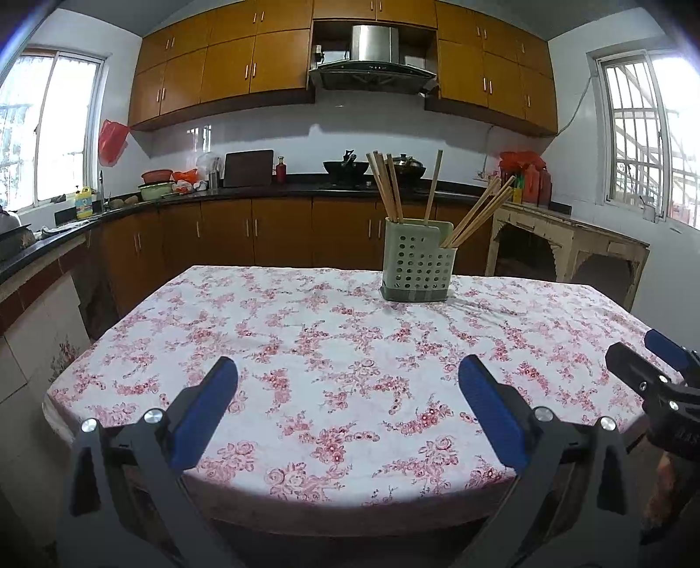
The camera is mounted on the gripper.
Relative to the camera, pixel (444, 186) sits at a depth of 203cm.
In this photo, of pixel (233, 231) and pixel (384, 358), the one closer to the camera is pixel (384, 358).
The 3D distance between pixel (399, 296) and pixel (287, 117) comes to 200cm.
